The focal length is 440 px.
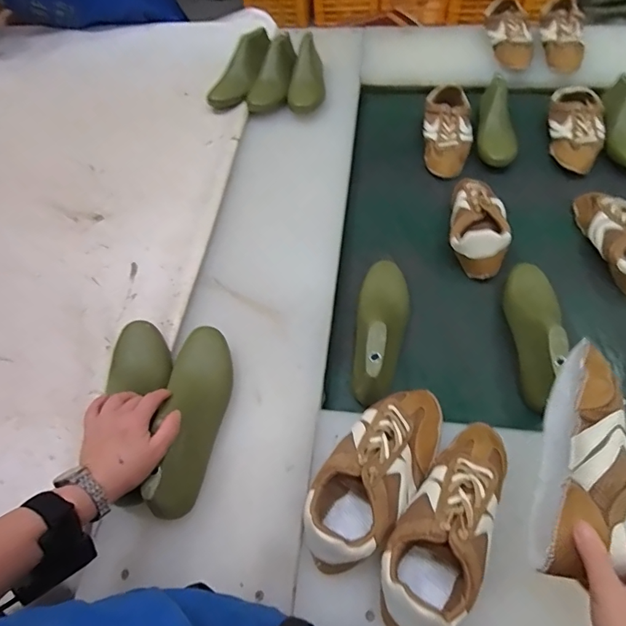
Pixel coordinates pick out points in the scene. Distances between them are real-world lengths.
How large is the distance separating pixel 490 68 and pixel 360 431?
956 millimetres

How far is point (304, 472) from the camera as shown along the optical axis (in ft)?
1.82

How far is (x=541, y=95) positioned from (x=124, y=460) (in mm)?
1104

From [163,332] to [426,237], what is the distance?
1.626ft

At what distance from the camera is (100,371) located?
2.044ft

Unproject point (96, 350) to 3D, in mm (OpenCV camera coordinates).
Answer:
(-320, 56, 655)

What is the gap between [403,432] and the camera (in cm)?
53.1

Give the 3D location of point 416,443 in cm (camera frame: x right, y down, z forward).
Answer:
(12.7, 16.0, 54.2)

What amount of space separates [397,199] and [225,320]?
0.44 metres

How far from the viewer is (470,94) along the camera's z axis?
107.5 centimetres

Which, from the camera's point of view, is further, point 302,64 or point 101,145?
point 302,64

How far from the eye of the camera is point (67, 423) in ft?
1.96

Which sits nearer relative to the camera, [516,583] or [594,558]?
[594,558]

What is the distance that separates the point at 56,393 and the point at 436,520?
1.711 ft

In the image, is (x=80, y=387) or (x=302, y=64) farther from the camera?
(x=302, y=64)

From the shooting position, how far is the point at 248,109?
3.263ft

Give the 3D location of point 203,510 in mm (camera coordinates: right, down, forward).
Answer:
(-134, 241, 543)

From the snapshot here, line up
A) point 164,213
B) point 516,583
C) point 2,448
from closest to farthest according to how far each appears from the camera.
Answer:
point 516,583
point 2,448
point 164,213

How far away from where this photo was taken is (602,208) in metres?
0.78

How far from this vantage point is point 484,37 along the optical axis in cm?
106.9

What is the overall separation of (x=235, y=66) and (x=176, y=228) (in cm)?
48.1

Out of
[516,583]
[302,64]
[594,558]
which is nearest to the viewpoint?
[594,558]

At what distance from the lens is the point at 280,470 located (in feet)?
1.83
